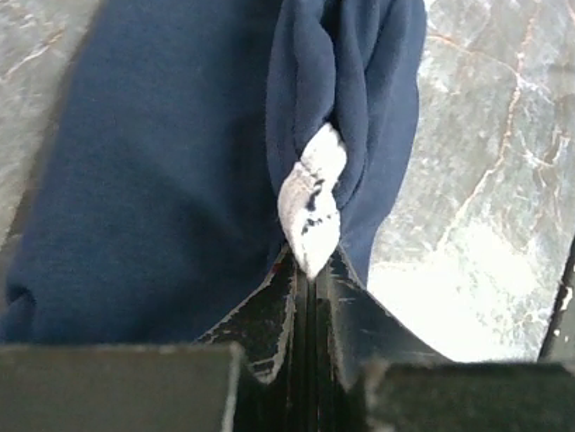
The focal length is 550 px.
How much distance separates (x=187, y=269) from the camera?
12.8 cm

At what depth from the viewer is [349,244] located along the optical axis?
0.151m

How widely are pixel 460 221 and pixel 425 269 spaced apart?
0.091ft

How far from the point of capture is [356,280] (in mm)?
111

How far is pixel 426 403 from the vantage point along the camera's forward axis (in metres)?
0.032

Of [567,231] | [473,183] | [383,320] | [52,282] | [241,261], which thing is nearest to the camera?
[383,320]

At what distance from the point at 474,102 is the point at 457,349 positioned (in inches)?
3.87

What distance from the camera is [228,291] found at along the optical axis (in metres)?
0.133

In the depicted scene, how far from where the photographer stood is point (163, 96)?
0.425 ft

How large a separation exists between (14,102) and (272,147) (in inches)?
2.18

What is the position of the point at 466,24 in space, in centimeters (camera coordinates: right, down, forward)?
(7.5, -8.0, 22.2)

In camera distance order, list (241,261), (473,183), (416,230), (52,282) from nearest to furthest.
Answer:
(52,282) → (241,261) → (416,230) → (473,183)

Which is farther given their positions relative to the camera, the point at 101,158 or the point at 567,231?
the point at 567,231

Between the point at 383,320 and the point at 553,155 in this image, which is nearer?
the point at 383,320

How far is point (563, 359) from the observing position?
0.235m

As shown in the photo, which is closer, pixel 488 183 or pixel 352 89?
pixel 352 89

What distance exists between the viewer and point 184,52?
5.27 inches

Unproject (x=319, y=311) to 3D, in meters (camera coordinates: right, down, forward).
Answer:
(0.006, 0.016, 0.095)

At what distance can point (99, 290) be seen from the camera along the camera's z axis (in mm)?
117

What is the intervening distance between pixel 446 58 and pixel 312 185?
0.419 feet

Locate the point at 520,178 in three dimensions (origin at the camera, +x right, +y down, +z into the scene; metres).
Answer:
(0.101, -0.016, 0.233)

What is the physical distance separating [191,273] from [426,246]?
9.4 centimetres

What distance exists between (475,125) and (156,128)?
14.0cm
